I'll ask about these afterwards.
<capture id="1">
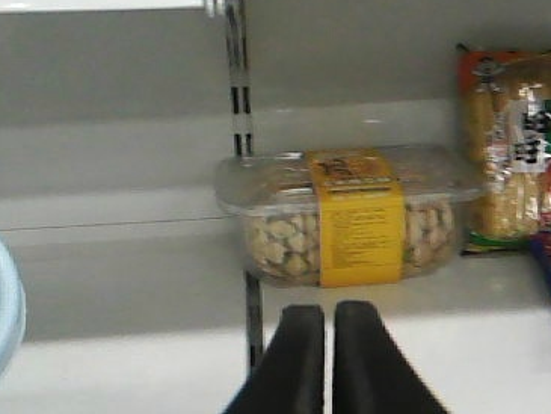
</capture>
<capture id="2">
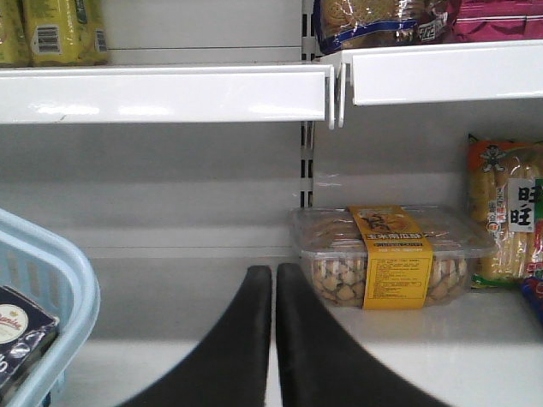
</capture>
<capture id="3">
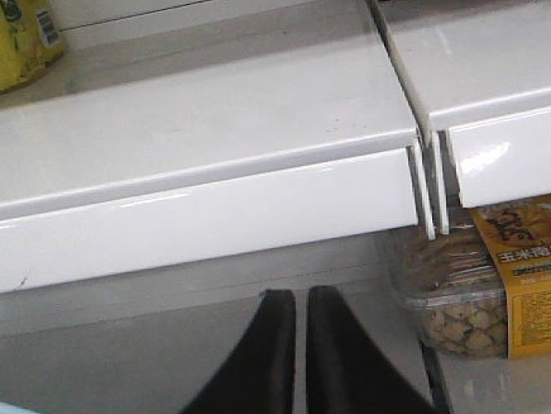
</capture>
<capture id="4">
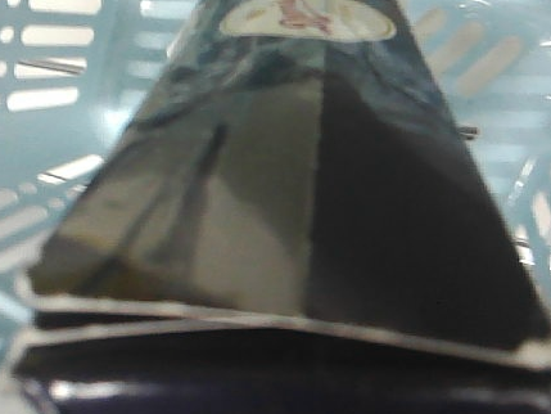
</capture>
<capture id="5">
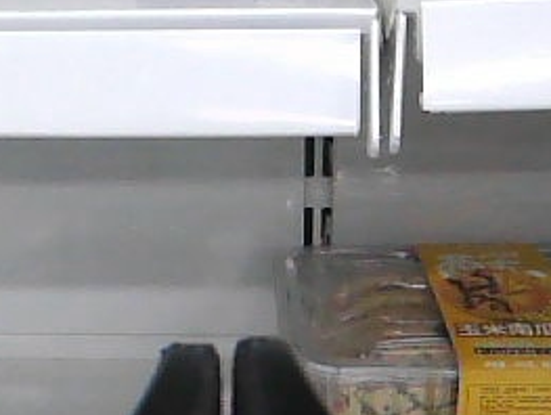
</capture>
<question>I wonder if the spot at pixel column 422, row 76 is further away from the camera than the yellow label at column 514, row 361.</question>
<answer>No</answer>
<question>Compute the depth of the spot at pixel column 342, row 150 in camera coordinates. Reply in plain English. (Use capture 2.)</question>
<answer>The depth is 24.1 in.</answer>
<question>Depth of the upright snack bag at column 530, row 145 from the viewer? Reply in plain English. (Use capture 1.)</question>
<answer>27.7 in from the camera.</answer>
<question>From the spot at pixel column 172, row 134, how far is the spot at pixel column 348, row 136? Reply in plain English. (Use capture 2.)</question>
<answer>Looks like 10.1 in.</answer>
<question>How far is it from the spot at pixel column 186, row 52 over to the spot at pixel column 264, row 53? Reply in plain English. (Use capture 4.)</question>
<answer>0.7 in or so.</answer>
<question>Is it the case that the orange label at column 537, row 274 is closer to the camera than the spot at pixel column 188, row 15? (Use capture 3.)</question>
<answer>Yes</answer>
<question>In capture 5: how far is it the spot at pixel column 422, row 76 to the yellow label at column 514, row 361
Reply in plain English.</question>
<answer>My estimate is 11.3 in.</answer>
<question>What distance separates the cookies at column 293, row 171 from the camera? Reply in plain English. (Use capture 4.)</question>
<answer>Close to 3.1 in.</answer>
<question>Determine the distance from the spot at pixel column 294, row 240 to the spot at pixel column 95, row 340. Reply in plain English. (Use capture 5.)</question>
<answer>It's about 6.0 in.</answer>
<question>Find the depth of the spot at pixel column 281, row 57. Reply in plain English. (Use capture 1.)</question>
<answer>Depth: 29.2 in.</answer>
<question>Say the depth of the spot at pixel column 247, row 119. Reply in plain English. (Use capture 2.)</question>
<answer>The depth is 9.8 in.</answer>
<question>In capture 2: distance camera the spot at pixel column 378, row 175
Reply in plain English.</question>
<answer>Around 24.5 in.</answer>
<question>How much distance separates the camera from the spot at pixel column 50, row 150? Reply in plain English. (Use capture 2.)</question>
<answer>The spot at pixel column 50, row 150 sits about 24.9 in away.</answer>
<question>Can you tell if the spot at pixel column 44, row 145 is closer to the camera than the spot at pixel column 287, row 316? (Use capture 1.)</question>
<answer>No</answer>
